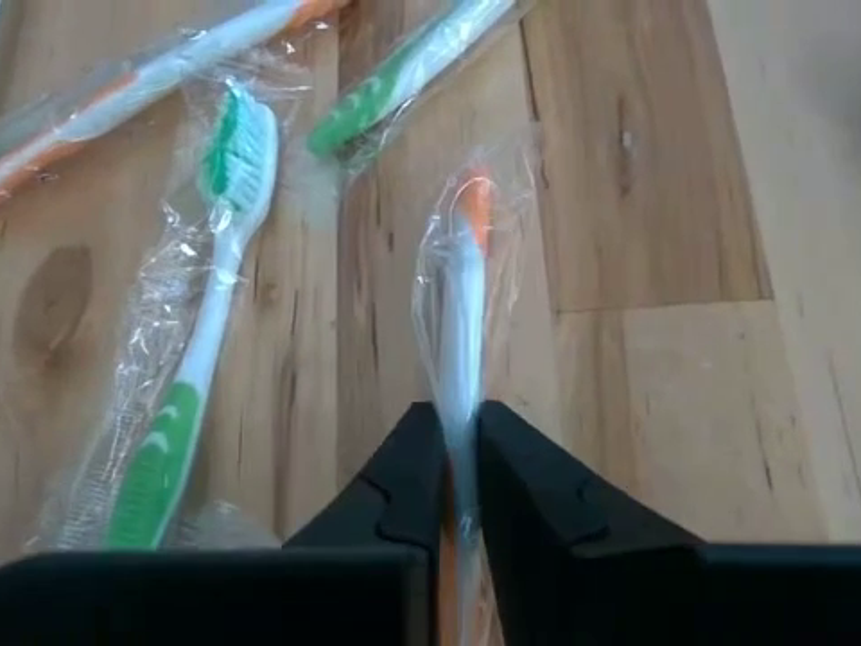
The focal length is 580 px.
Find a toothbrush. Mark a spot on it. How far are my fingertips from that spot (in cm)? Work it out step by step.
Where the fingertips would meet: at (464, 421), depth ≈ 10.9 cm
Toothbrush: at (451, 34), depth ≈ 13.2 cm
Ahead = object depth - fingertip depth = 13.2 - 10.9 = 2.3 cm
Right of the fingertips ≈ -0.1 cm
Down from the fingertips ≈ -8.4 cm
Total distance = √(ahead² + right² + down²) = √(2.3² + (-0.1)² + (-8.4)²) = 8.7 cm
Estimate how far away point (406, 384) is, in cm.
11.7
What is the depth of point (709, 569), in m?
0.035
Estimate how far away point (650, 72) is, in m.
0.132
